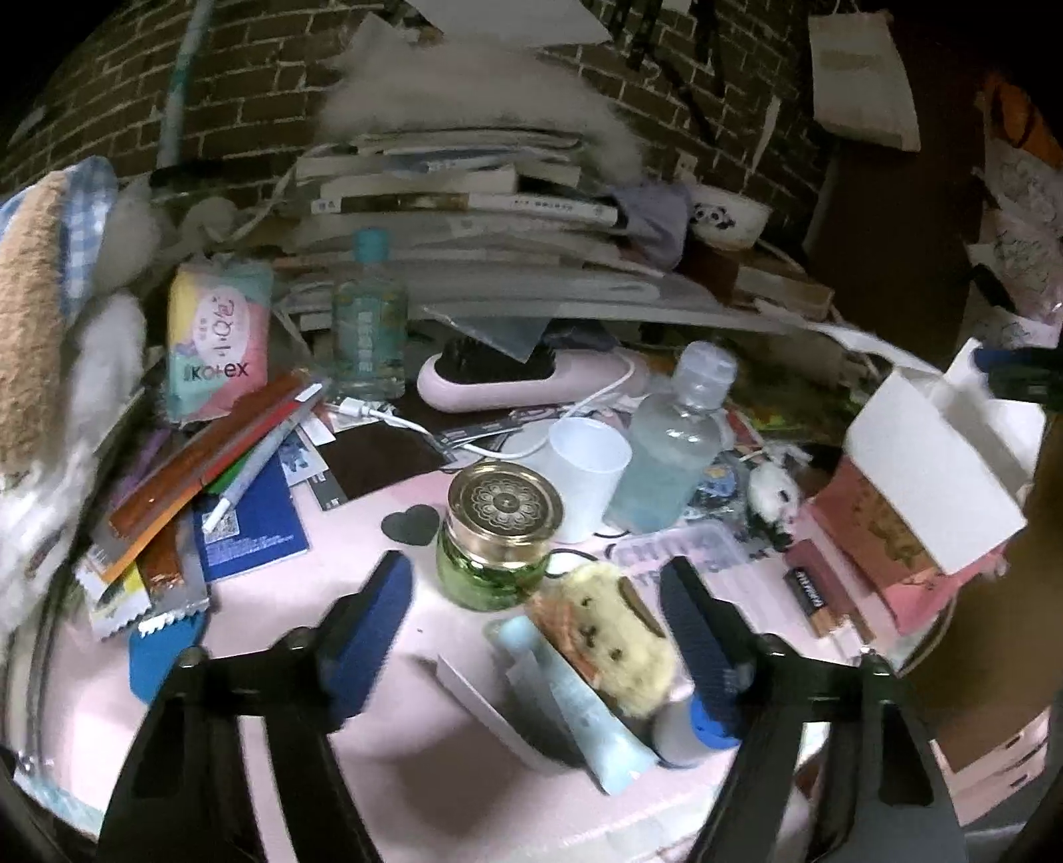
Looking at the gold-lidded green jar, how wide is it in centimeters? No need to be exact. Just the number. 4
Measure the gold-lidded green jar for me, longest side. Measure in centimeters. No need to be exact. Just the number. 6
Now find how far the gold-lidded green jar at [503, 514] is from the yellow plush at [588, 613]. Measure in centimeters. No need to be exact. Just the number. 5
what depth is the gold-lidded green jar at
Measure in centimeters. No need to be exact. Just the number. 15
